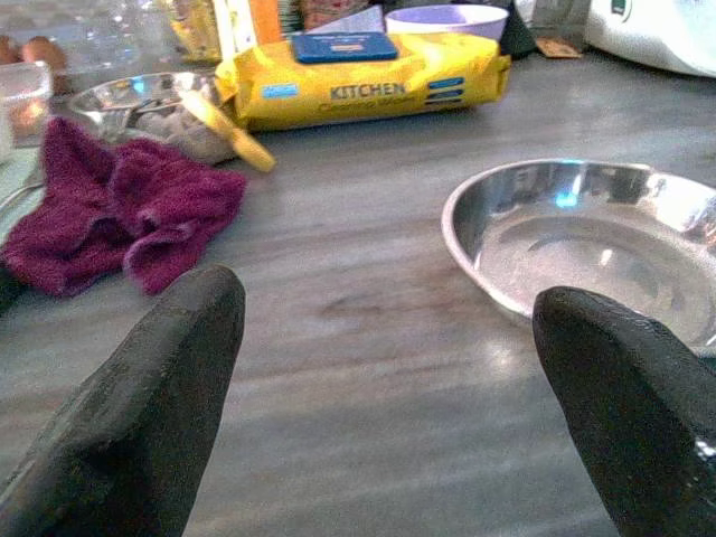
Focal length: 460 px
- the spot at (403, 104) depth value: 0.385m
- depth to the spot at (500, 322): 0.207m
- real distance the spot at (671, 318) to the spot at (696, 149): 0.218m
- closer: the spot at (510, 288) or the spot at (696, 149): the spot at (510, 288)
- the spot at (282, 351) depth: 0.201m
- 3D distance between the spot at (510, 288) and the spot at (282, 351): 0.110m
